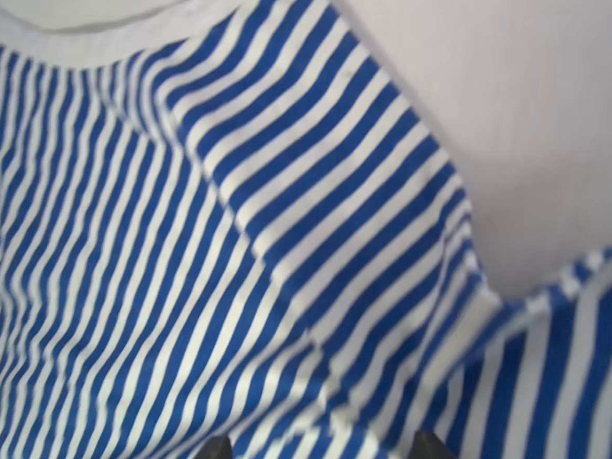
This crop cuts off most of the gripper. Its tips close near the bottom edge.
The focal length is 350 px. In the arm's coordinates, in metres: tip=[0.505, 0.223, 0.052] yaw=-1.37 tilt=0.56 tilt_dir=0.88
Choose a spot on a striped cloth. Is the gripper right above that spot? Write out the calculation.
Striped cloth: at (189, 230)
Going straight down, the gripper lands at: (340, 411)
Error right in the picture ≈ -0.061 m
Error up in the picture ≈ 0.056 m
Picture right, in the arm's axes = (cos(yaw), sin(yaw)) = (cos(-1.37), sin(-1.37)) = (0.199, -0.980)
Picture up, in the arm's axes = (-sin(yaw), cos(yaw)) = (0.980, 0.199)
Move = error right × picture right + error up × picture up = -0.061 × (0.199, -0.980) + 0.056 × (0.980, 0.199) = (0.043, 0.071) m
New position = tip + move = (0.505, 0.223) + (0.043, 0.071) = (0.548, 0.294) m
Length of the move = √(0.043² + 0.071²) = 0.083 m
Lined up (within 0.02 m)? 0.083 ≥ 0.02, so no
